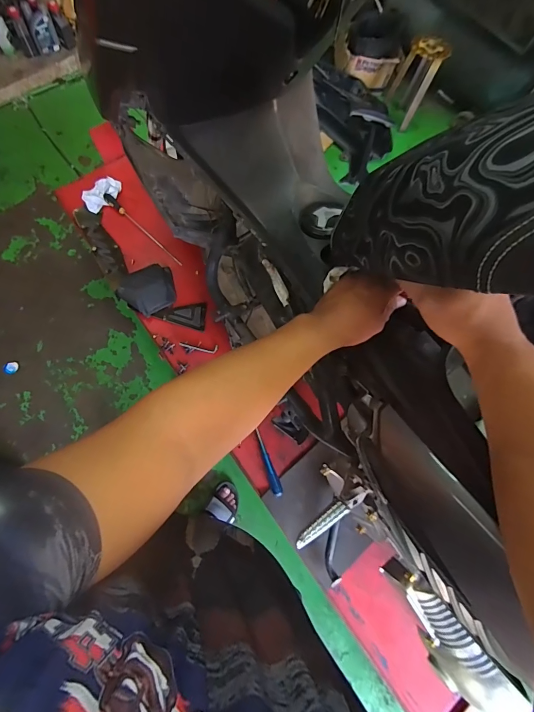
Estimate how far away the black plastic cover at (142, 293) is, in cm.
111.9
